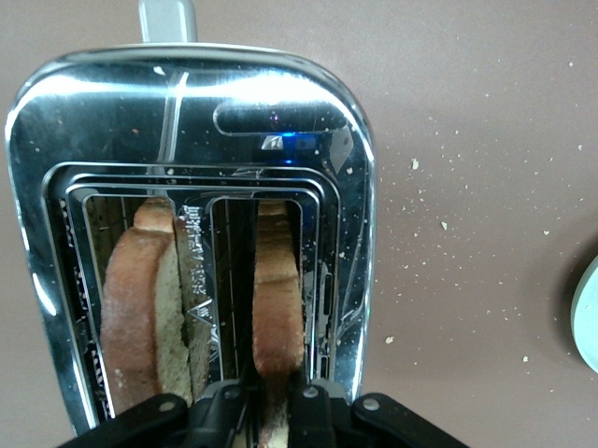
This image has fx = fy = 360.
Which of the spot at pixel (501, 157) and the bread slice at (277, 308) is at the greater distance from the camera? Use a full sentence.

Comparing the spot at pixel (501, 157) with the bread slice at (277, 308), the object at greater depth is the spot at pixel (501, 157).

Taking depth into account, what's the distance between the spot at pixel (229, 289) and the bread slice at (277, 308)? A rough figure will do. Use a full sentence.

The Euclidean distance from the spot at pixel (229, 289) to the bread slice at (277, 308) measures 5 centimeters.

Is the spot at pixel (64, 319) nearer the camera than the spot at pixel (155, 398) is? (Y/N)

N.

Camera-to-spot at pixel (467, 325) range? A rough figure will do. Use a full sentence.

Seen from the camera, the spot at pixel (467, 325) lies at a depth of 38 centimeters.

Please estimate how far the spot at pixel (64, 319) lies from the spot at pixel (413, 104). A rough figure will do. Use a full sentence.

A string stretched from the spot at pixel (64, 319) to the spot at pixel (413, 104) would measure 29 centimeters.

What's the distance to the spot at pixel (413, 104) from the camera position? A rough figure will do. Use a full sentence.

Measured from the camera, the spot at pixel (413, 104) is 30 centimeters away.

